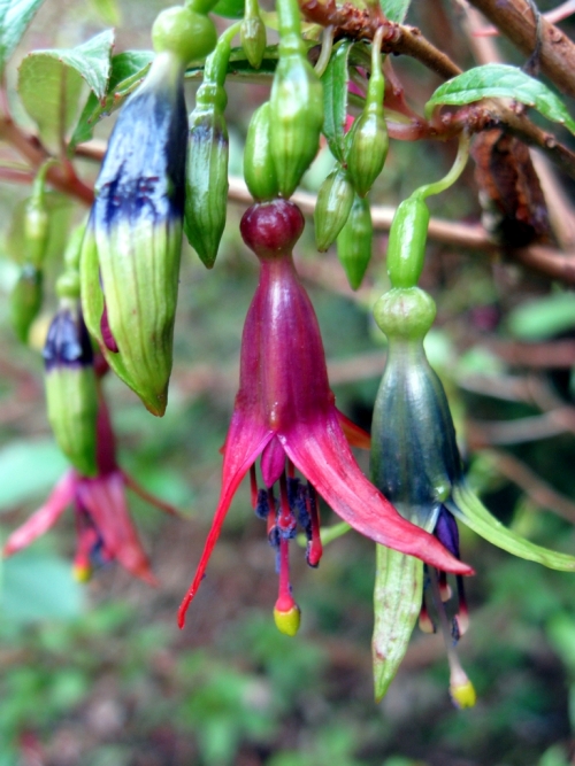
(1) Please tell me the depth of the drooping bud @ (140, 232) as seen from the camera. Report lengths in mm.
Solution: 70 millimeters
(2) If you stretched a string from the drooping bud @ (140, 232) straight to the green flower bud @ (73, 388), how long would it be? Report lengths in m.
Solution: 0.037 meters
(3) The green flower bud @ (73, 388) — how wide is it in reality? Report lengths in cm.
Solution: 0.5 centimeters
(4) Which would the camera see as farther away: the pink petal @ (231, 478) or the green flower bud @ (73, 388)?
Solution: the green flower bud
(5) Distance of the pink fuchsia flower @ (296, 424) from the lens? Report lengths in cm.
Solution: 7.8 centimeters
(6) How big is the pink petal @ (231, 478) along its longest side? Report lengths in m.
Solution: 0.016 meters
